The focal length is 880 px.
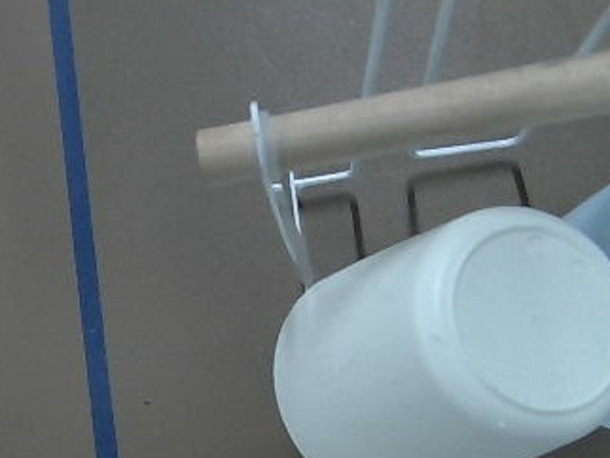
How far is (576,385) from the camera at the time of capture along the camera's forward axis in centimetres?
19.9

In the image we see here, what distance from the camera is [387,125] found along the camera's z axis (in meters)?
0.20

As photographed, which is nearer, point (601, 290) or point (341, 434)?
point (601, 290)

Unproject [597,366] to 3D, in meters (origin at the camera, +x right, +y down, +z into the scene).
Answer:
(0.064, 0.031, 0.201)

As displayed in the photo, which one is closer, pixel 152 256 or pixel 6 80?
pixel 152 256

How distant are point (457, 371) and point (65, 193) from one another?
0.24 meters

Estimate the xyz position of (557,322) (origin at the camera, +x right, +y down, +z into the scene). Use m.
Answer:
(0.056, 0.021, 0.202)

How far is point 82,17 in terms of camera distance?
1.333 ft

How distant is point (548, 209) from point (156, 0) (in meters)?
0.19

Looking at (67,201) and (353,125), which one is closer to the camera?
(353,125)

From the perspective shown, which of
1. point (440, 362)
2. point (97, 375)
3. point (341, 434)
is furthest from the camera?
point (97, 375)

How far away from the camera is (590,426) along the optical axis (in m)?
0.20

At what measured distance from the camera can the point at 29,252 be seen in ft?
1.26

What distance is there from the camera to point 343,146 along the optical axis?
0.20 metres

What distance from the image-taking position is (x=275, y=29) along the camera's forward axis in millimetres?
396

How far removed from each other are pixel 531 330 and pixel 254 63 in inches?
8.95

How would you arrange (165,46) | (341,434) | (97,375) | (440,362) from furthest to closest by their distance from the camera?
(165,46)
(97,375)
(341,434)
(440,362)

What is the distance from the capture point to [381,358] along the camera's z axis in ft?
0.69

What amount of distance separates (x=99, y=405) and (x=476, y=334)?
217mm

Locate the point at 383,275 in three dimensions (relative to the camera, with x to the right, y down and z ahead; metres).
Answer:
(0.019, 0.012, 0.220)

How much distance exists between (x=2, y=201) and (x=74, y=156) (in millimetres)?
39

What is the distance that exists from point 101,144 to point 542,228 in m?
0.24

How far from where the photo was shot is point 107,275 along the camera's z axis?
379 millimetres
